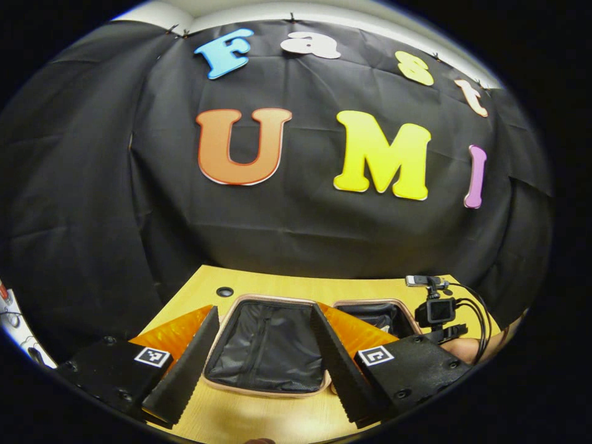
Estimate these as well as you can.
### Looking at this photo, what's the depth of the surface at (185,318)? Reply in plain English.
The camera is separated from the surface at (185,318) by 10.2 cm.

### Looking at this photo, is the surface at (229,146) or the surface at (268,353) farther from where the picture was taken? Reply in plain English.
Out of the surface at (229,146) and the surface at (268,353), the one further from the camera is the surface at (229,146).

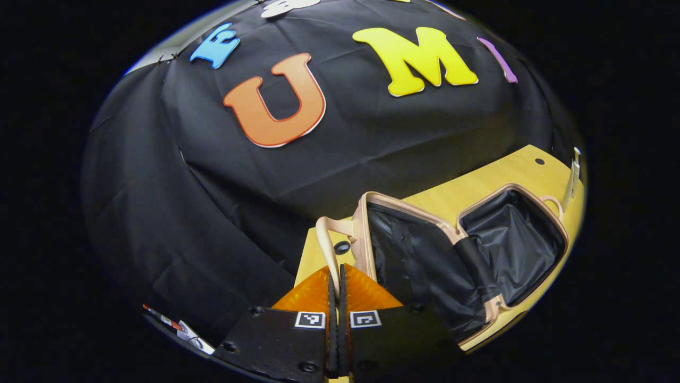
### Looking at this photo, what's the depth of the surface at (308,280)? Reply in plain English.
The camera is separated from the surface at (308,280) by 10.6 cm.

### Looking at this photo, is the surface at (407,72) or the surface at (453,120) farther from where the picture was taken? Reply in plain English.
Out of the surface at (407,72) and the surface at (453,120), the one further from the camera is the surface at (453,120).

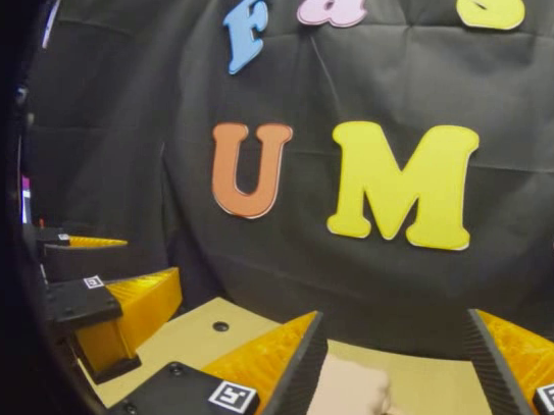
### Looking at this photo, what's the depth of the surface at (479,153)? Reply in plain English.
The camera is separated from the surface at (479,153) by 69.9 cm.

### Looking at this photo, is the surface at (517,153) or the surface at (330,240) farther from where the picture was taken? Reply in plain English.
Out of the surface at (517,153) and the surface at (330,240), the one further from the camera is the surface at (330,240).

